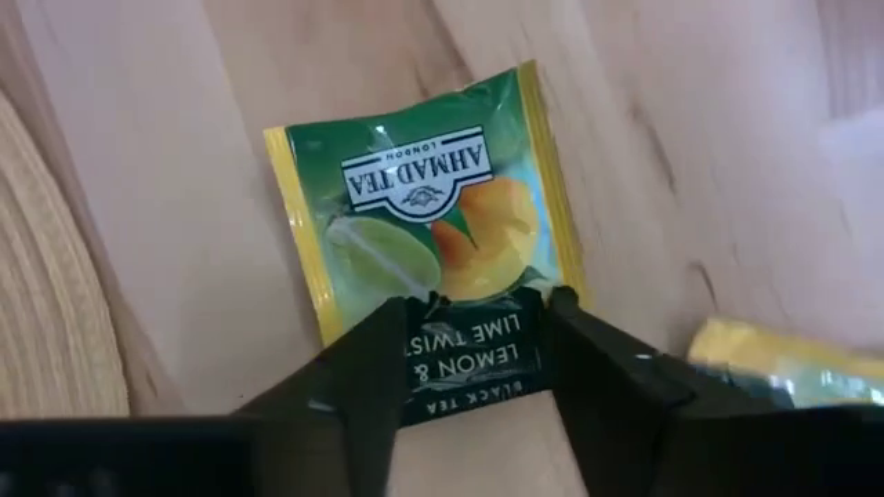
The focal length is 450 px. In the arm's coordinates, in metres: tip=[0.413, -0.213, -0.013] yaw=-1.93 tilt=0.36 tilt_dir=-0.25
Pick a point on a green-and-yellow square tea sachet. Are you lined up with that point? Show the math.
Green-and-yellow square tea sachet: pixel (433, 262)
Spot straight below the gripper: (483, 321)
Gap right in the picture ≈ -0.011 m
Gap up in the picture ≈ 0.015 m
Picture right, in the arm's axes = (cos(yaw), sin(yaw)) = (cos(-1.93), sin(-1.93)) = (-0.352, -0.936)
Picture up, in the arm's axes = (-sin(yaw), cos(yaw)) = (0.936, -0.352)
Move = gap right × picture right + gap up × picture up = -0.011 × (-0.352, -0.936) + 0.015 × (0.936, -0.352) = (0.018, 0.005) m
Goal = tip + move = (0.413, -0.213) + (0.018, 0.005) = (0.431, -0.208) m
Length of the move = √(0.018² + 0.005²) = 0.019 m
Lined up (within 0.02 m)? 0.019 < 0.02, so yes
